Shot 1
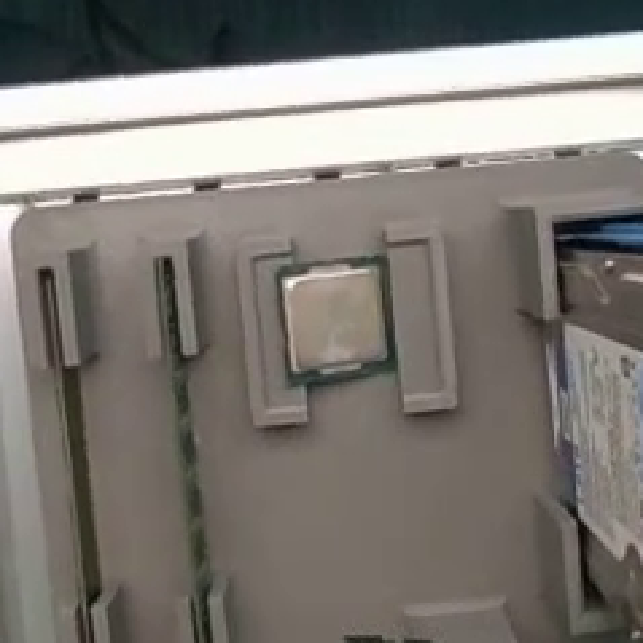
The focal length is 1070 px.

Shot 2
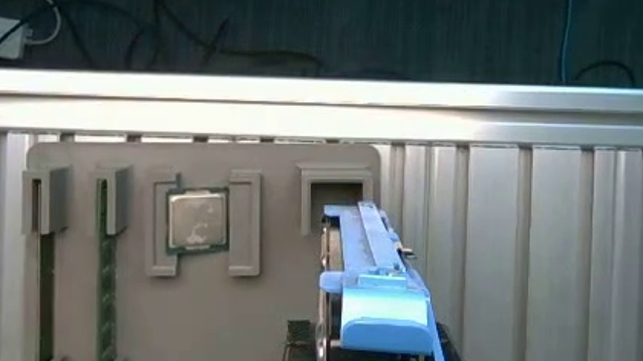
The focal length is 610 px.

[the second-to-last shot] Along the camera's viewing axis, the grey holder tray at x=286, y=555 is 0.349m out.
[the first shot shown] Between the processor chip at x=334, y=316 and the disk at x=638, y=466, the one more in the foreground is the disk.
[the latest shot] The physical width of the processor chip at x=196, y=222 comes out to 0.033m.
